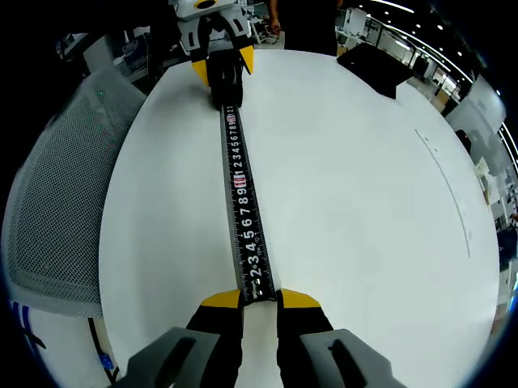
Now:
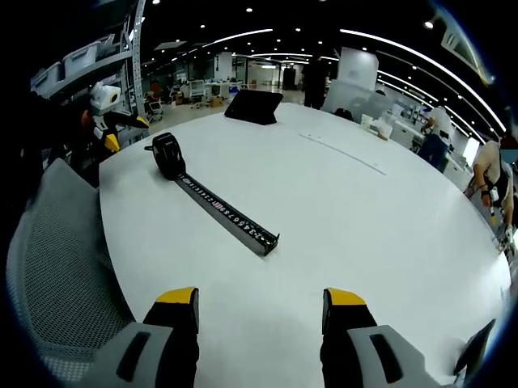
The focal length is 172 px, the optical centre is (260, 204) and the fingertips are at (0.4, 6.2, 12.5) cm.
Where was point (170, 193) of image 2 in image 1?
[206, 127]
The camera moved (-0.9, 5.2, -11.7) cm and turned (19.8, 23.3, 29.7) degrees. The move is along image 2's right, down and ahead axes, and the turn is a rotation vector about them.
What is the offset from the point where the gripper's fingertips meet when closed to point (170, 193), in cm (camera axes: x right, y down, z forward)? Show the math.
Same point in image 1: (206, 127)
Lens distortion: large, but it has little effect on this depth
Corrected for the turn = (206, 127) rotated by (-19.8, -23.3, -29.7) degrees = (97, 241)
Parallax in x = 97 - 170 = -73 px
Pixels from centre = 97 - 260 = -163 px
Depth = (focal length * move right - pixels from centre * move ahead) / parallax = (172 * (-0.9) - (-163) * (-11.7)) / (-73) = (-154.8 - 1907.1) / (-73) = -2061.9 / (-73) = 28.2 cm
Right of the camera ≈ -16.5 cm
Down from the camera ≈ -2.0 cm
From the fingertips = (right, down, depth) - fingertips = (-16.5, -2.0, 28.2) - (0.4, 6.2, 12.5) = (-16.9, -8.2, 15.7) cm
Would closing now pinch that exact spot? no
